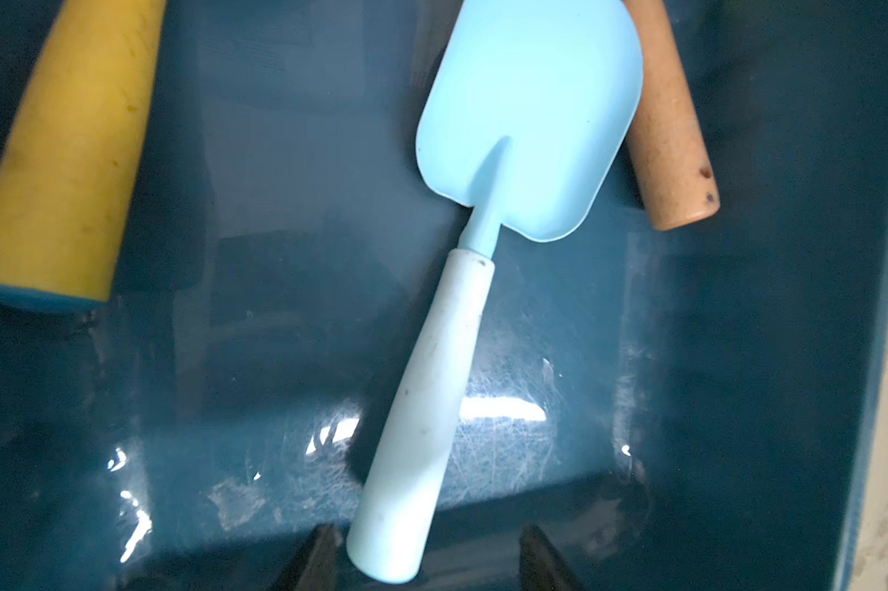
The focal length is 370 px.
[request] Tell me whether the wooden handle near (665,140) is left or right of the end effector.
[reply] Right
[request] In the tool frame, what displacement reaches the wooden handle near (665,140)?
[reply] Right 8.5 centimeters; up 7.6 centimeters; forward 8.3 centimeters
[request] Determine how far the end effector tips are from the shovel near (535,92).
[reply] 12.8 centimeters
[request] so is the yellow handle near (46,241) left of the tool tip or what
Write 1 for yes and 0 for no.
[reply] 1
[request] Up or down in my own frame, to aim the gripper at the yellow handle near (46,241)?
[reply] Up
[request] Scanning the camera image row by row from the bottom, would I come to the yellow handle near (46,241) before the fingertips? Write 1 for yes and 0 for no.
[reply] 0
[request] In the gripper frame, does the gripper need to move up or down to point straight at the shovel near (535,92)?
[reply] Up
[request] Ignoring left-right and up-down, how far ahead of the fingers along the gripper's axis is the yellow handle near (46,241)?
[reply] 1.5 centimeters
